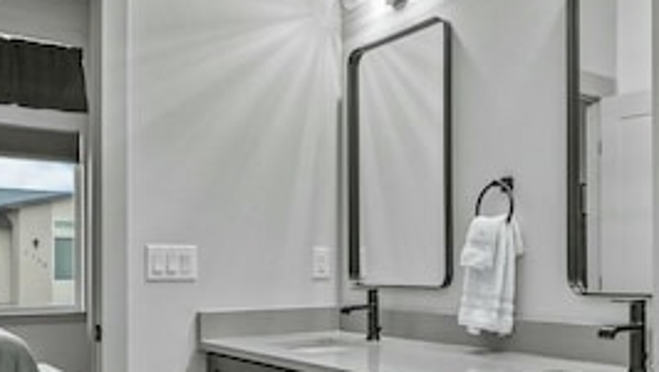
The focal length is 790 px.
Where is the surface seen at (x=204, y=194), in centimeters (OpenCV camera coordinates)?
(-40, 4, 278)

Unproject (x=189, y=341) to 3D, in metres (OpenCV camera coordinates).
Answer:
(-0.45, 0.52, 2.71)

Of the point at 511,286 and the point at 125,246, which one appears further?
the point at 125,246

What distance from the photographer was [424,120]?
265cm

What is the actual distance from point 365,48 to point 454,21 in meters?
0.48

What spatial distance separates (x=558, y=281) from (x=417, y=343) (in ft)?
2.11

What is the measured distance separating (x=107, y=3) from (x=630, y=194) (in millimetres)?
1720

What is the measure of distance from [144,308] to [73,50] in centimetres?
373

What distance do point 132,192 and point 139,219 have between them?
0.29ft

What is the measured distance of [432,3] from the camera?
266cm

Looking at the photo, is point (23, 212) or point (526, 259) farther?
point (23, 212)

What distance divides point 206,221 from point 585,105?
4.44 feet

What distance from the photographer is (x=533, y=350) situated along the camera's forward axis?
7.01 feet

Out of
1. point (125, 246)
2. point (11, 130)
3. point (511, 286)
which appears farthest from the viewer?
point (11, 130)

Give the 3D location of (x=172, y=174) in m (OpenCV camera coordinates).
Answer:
(-0.49, -0.03, 2.73)

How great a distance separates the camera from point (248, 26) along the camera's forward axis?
291 centimetres

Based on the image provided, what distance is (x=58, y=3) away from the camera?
5.42m

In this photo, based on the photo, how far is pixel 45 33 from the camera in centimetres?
549

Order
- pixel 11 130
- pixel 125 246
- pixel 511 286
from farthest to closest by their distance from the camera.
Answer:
pixel 11 130
pixel 125 246
pixel 511 286

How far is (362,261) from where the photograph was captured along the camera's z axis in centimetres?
290

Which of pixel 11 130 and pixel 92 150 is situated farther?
pixel 11 130

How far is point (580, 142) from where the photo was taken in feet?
6.65

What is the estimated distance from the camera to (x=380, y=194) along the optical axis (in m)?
2.84
